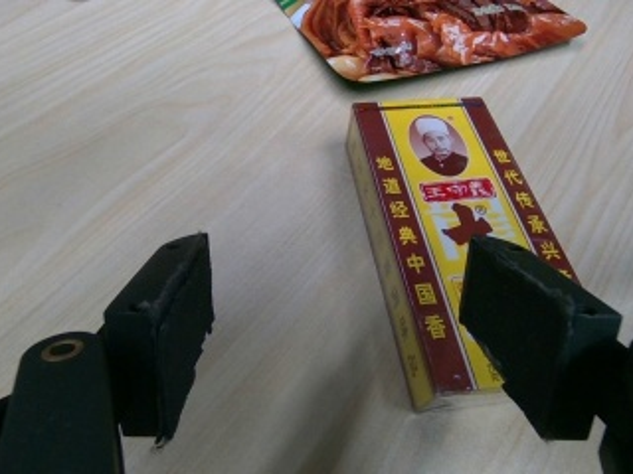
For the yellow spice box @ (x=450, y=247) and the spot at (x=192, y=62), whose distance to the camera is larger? The spot at (x=192, y=62) is the more distant one.
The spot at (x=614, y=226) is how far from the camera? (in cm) Around 18.8 cm.
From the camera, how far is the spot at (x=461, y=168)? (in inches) 6.5 in or so.
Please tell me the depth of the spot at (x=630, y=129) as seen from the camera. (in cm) I'd estimate 22.2 cm.
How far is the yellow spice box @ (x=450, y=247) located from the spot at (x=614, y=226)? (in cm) Straight line: 9.4 cm.
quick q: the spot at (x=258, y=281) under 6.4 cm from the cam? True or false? False.
